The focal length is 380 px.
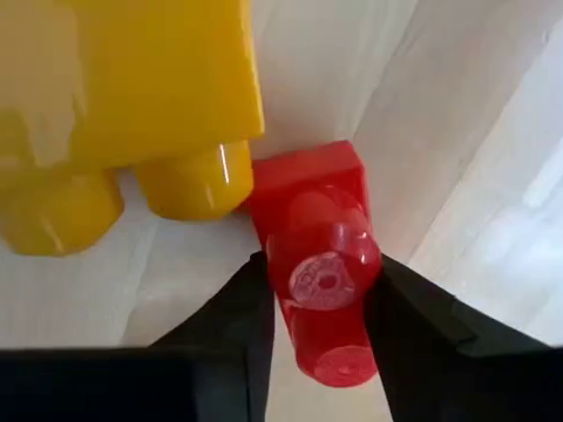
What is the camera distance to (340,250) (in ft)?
0.267

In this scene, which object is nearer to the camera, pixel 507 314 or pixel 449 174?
pixel 449 174

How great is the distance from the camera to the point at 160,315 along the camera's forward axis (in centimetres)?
11.9

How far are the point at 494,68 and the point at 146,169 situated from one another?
3.81 inches

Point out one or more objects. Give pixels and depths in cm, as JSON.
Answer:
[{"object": "small red block", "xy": [319, 276], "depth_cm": 8.3}, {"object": "yellow block", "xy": [80, 94], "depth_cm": 5.4}]

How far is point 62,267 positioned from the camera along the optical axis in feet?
0.337

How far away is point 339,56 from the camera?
0.094m

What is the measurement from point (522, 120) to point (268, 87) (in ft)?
0.262

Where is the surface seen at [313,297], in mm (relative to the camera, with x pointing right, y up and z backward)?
(7, -19, -86)

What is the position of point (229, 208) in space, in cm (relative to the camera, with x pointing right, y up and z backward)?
(-1.0, 0.1, -7.5)

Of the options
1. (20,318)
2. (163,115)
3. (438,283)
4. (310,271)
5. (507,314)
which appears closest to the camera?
(163,115)

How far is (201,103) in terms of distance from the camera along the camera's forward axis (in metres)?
0.059

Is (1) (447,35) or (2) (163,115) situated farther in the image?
(1) (447,35)

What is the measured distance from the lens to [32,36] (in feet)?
0.162

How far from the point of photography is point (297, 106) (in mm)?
97

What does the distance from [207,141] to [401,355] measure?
0.181 ft

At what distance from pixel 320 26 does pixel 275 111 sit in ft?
0.073

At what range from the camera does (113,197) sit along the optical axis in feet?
0.223
